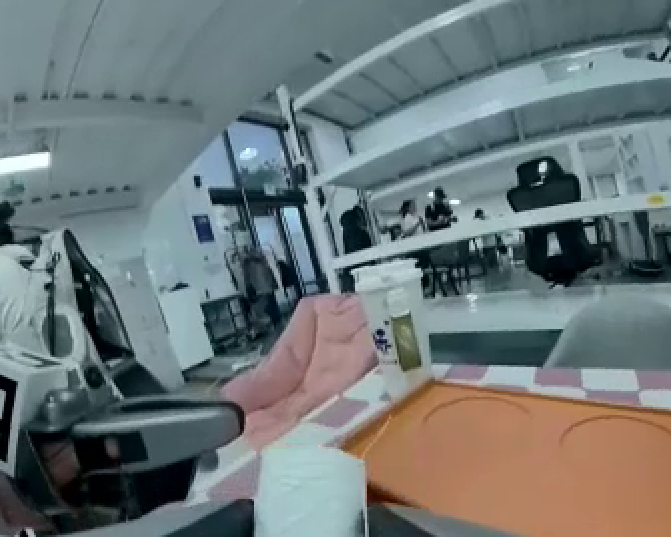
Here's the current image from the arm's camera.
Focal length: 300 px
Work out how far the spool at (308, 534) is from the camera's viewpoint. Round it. 7 centimeters.
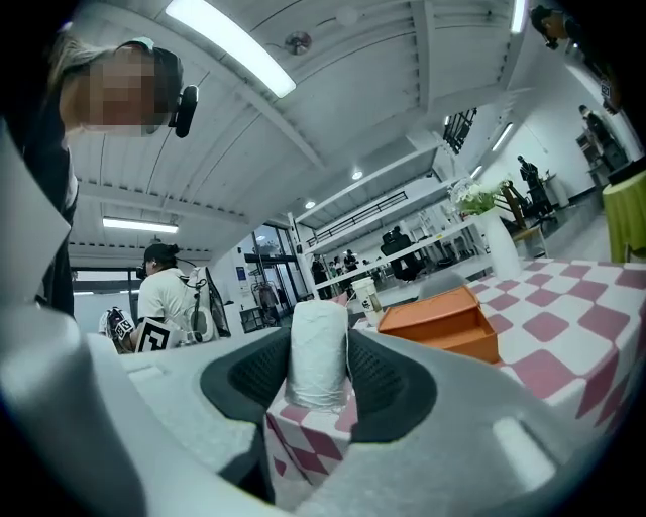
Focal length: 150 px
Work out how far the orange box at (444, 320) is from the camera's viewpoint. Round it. 26 centimeters.
